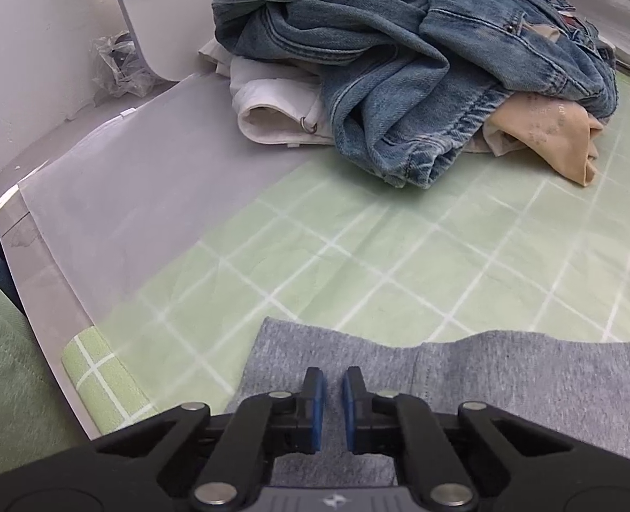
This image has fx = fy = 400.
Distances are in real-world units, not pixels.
| the spot at (413, 201) to the spot at (453, 18) straight line | 5.5 inches. |
| the spot at (453, 18) depth (from camera) | 9.1 inches. |
| the spot at (608, 25) distance to camera | 14.4 inches. |
| depth of the spot at (124, 130) | 13.5 inches. |
| depth reading for the spot at (4, 345) | 7.7 inches. |
| depth separation the spot at (543, 488) to the spot at (413, 201) | 7.2 inches. |
